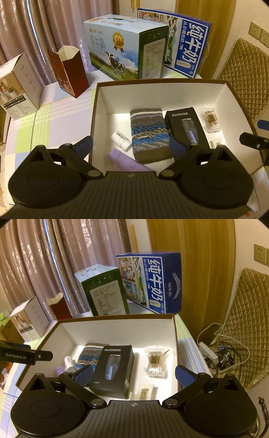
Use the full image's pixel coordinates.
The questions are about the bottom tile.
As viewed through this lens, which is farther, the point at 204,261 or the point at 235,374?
the point at 235,374

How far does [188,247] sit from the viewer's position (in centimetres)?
41.5

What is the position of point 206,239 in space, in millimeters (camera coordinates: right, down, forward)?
(335, -445, 381)

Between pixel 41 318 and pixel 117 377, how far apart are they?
0.546 metres

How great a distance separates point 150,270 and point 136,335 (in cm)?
21.5

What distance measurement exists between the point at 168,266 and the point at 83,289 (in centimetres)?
25.8

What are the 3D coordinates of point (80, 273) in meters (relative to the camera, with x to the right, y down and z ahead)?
(-0.220, -0.250, 0.431)

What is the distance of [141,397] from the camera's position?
252mm

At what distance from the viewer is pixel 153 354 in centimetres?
30.5

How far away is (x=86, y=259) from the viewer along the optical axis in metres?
1.048

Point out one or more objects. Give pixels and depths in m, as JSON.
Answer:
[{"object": "blue carton", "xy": [151, 282], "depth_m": 0.395}, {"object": "small pale packet", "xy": [144, 392], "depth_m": 0.258}]

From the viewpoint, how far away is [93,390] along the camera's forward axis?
253 mm

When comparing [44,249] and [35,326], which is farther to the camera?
[44,249]

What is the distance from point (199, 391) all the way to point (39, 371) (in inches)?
14.23

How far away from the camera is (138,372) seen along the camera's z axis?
0.307m

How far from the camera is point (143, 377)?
11.60 inches

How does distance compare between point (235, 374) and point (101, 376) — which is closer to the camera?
point (101, 376)

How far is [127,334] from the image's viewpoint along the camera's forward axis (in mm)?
330
